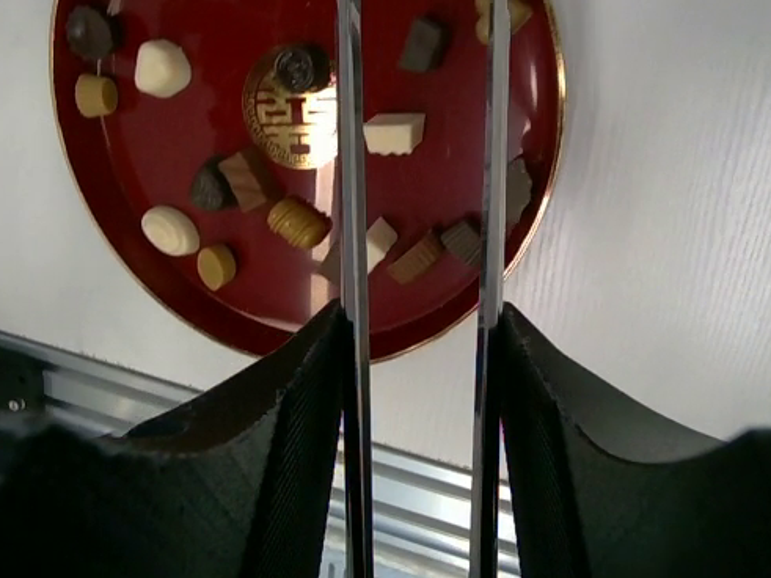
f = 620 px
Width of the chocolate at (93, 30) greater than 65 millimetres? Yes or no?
No.
